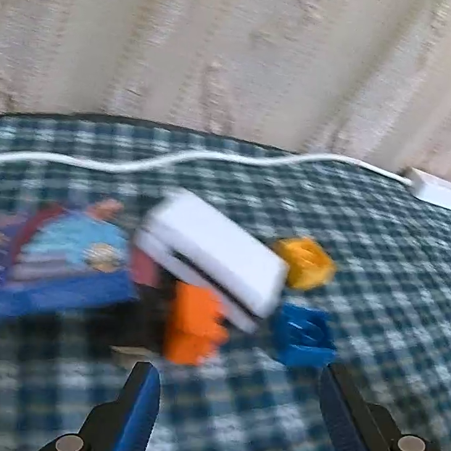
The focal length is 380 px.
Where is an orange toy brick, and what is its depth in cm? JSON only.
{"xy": [194, 324], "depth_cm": 18.8}
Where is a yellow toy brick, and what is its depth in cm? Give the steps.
Pixel: (305, 262)
Endpoints: (296, 237), (316, 288)
Apparent size = √((316 − 296)² + (288 − 237)²) = 55 px
True size ≈ 4.0 cm
Distance from the camera = focal length × true size / apparent size = 380 × 4.0 / 55 = 27.6 cm
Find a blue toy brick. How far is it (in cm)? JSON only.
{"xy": [303, 334], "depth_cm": 22.3}
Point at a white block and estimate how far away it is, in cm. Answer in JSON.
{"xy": [216, 255], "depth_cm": 21.7}
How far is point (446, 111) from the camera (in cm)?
42.6
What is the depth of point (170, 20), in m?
0.275
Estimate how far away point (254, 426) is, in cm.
19.0
